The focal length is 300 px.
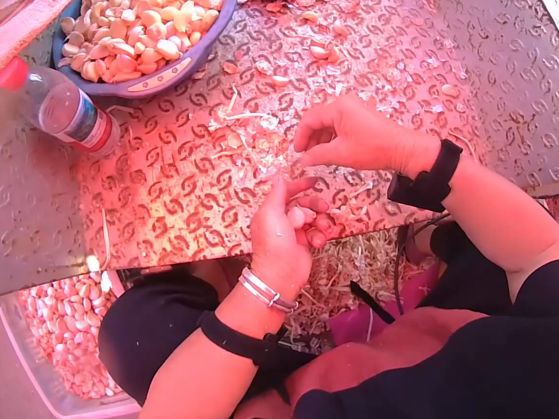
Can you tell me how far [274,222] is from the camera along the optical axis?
0.924ft

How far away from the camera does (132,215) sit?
37.9 centimetres

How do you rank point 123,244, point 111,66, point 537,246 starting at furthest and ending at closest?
point 123,244
point 111,66
point 537,246

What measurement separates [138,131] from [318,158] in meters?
0.266

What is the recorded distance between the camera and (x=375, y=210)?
39.1cm

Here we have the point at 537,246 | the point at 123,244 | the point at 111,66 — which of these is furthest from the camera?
the point at 123,244

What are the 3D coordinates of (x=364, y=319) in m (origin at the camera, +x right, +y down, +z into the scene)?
(0.190, 0.250, 0.623)

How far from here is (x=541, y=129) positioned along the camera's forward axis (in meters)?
0.281

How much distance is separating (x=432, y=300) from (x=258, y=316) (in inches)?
13.75

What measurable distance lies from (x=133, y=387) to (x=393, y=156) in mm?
366

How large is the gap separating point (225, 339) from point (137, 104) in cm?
34.2

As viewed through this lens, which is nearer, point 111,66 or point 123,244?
point 111,66

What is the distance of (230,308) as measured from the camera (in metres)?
0.266

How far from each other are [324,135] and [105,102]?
33.5 centimetres

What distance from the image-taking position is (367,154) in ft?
0.855

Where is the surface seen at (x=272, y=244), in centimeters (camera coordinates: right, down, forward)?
(-0.7, 3.2, 27.3)

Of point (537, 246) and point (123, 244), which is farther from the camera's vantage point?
point (123, 244)

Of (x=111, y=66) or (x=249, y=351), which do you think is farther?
(x=111, y=66)

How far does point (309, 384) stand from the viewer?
276 mm

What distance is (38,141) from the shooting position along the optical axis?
0.275 metres

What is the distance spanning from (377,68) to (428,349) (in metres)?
0.395

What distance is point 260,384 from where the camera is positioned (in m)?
0.340

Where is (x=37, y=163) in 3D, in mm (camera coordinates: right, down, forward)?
(-300, -53, 275)
